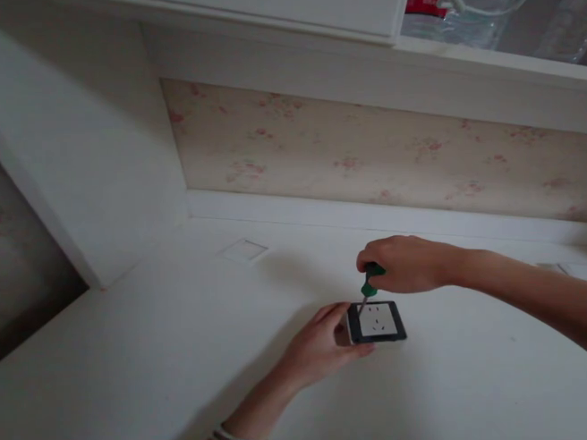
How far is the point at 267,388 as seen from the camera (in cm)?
36.1

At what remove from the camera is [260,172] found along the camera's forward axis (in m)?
0.71

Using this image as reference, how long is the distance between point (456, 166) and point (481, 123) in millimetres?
137

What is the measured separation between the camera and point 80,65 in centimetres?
46.7

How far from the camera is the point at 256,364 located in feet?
1.35

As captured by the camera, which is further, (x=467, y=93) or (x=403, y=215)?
(x=403, y=215)

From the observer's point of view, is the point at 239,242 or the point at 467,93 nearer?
the point at 467,93

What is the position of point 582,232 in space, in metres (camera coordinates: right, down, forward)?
(0.843, 0.056, 0.629)

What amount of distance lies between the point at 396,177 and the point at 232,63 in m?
0.44

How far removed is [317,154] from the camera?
0.64 meters

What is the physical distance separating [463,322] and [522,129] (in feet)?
1.82

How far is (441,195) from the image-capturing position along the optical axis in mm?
648

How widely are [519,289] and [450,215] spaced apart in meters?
0.56

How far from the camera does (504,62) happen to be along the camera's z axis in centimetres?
22.9

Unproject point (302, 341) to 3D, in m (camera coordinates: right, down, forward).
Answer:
(0.017, 0.217, 0.404)

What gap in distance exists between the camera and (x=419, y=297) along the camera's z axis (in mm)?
475

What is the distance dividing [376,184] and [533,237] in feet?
1.65

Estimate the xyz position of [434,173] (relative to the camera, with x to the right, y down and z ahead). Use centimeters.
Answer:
(34.5, -15.0, 61.7)

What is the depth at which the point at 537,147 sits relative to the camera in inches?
20.34

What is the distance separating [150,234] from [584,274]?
3.506ft
